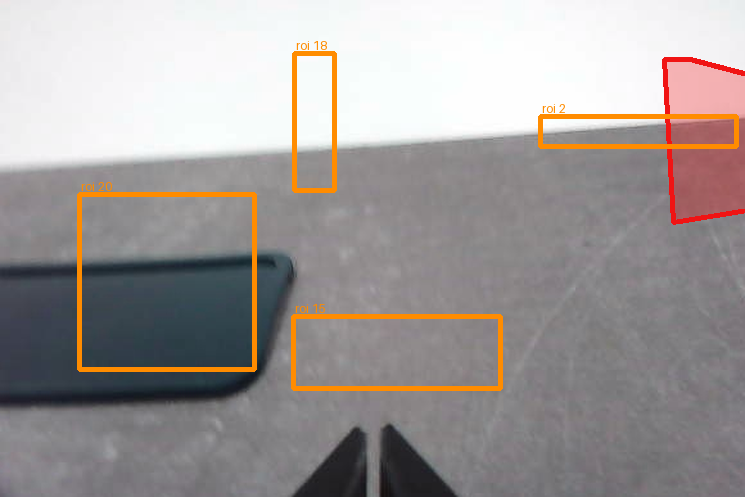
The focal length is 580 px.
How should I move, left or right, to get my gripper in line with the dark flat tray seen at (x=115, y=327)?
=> left
